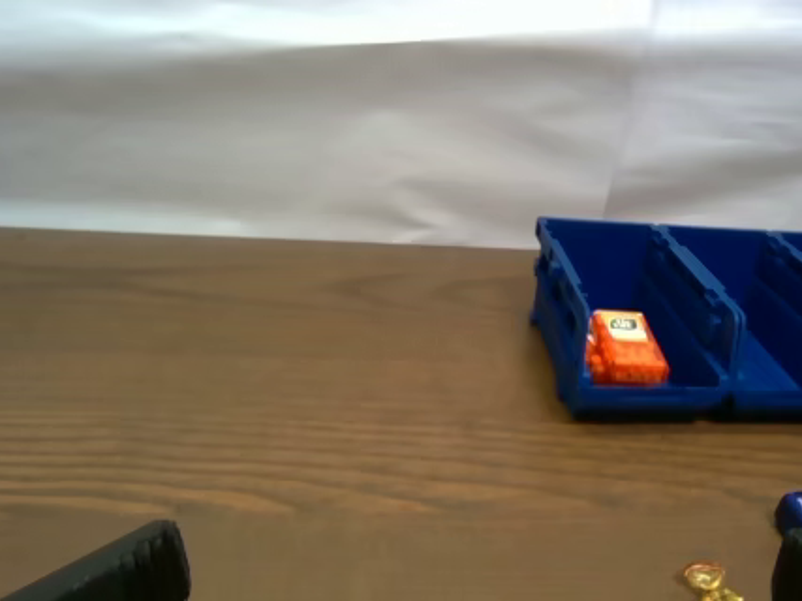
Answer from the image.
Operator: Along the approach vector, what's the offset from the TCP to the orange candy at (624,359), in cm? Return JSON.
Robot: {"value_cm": 27.3}
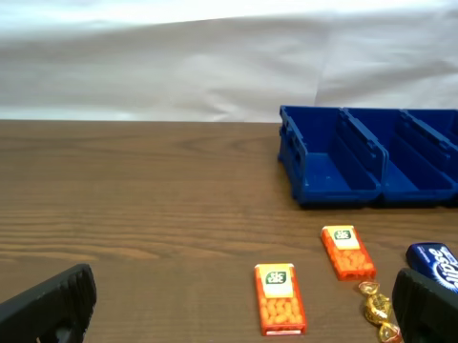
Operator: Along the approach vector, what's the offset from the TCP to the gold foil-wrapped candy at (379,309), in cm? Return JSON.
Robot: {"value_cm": 12.3}
